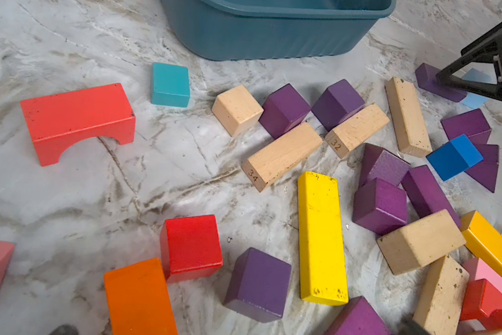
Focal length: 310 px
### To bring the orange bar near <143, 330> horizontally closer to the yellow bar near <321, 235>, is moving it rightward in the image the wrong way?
no

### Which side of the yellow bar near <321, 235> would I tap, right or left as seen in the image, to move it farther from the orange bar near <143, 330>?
left

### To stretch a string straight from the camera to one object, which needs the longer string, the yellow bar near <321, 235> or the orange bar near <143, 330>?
the yellow bar

